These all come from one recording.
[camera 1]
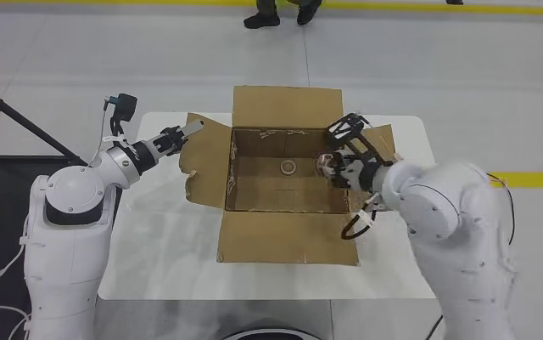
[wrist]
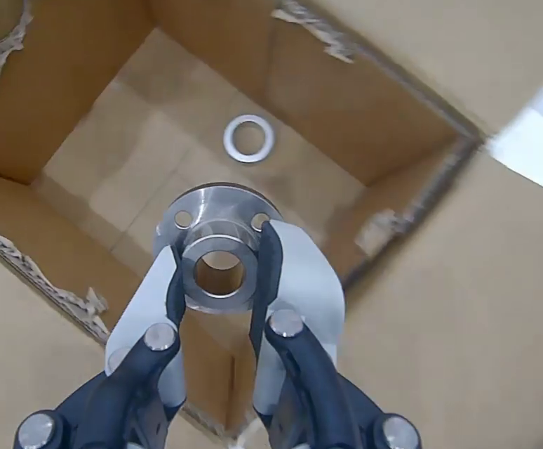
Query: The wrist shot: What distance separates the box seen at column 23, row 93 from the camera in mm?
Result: 265
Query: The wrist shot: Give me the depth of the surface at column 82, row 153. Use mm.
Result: 351
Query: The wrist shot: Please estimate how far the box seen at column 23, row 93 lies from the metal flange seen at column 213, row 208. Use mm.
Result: 254
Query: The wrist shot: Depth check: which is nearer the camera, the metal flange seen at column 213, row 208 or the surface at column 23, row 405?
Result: metal flange seen at column 213, row 208
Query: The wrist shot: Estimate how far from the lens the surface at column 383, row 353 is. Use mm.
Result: 195
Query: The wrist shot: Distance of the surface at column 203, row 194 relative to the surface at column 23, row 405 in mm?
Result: 165
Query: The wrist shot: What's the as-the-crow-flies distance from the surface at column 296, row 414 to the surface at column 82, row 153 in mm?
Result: 366
